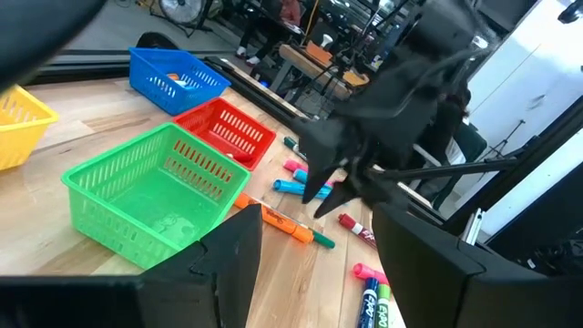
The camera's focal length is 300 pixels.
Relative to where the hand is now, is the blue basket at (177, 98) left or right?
The blue basket at (177, 98) is positioned to the gripper's left.
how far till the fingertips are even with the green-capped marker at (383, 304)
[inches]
Ignoring sideways offset, the green-capped marker at (383, 304) is ahead of the fingertips along the approach axis by 7.3 in.
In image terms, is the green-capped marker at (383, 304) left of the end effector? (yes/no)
No
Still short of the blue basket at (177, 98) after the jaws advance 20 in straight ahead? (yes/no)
No
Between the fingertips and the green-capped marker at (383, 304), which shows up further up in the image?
The fingertips are further up in the image.
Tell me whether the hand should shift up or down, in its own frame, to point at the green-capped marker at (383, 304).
In the gripper's frame, the vertical direction toward the green-capped marker at (383, 304) is down.
